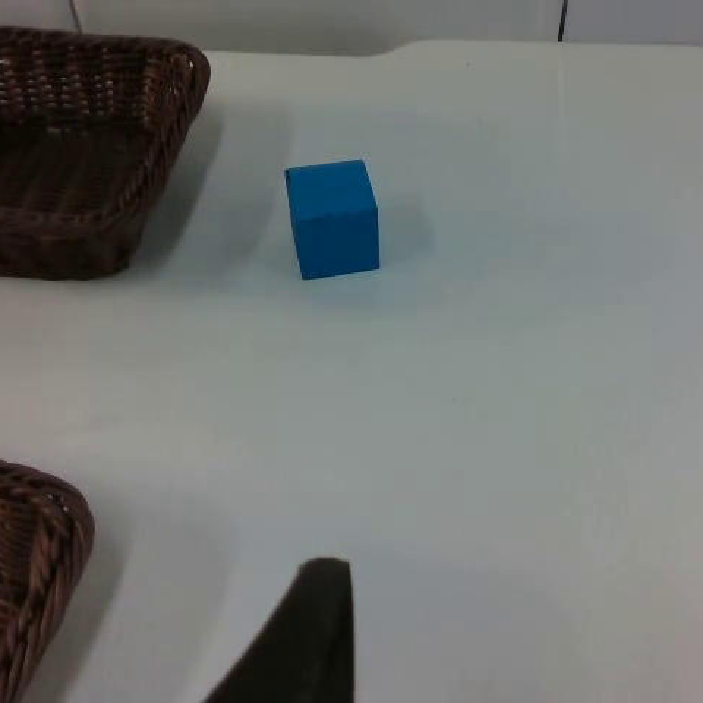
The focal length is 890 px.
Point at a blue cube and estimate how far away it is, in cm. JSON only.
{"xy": [334, 218], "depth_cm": 51.4}
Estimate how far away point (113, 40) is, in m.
0.598
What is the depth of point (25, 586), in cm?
40.2
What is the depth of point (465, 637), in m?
0.399
